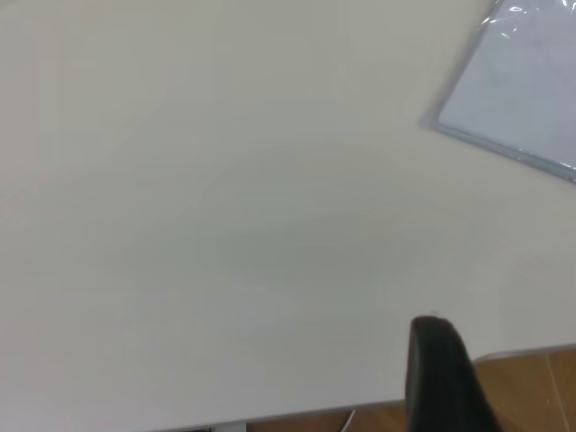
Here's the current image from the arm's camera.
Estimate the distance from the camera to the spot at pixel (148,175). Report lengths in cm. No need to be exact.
55 centimetres.
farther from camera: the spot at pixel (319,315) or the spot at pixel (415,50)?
The spot at pixel (415,50).
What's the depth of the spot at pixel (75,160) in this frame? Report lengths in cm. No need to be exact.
56 centimetres.
